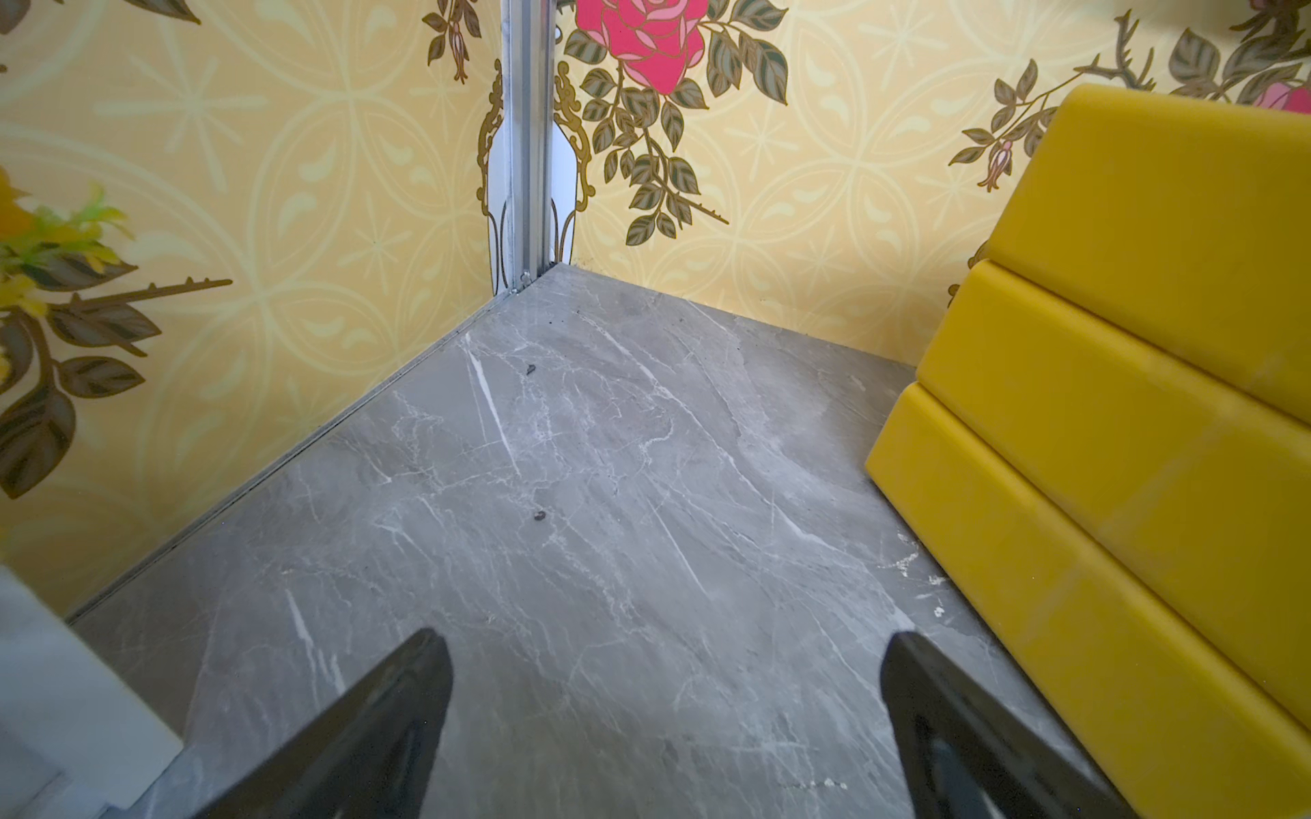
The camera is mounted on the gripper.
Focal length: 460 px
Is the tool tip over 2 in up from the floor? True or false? true
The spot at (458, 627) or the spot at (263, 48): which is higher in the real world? the spot at (263, 48)
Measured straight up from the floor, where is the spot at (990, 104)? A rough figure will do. 9 in
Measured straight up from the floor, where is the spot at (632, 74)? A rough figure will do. 7 in
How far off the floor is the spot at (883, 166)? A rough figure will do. 6 in
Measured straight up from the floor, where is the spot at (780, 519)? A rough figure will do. 0 in
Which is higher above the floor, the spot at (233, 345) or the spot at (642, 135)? the spot at (642, 135)
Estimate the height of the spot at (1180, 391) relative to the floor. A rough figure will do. 6 in
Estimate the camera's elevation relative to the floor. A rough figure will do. 8 in
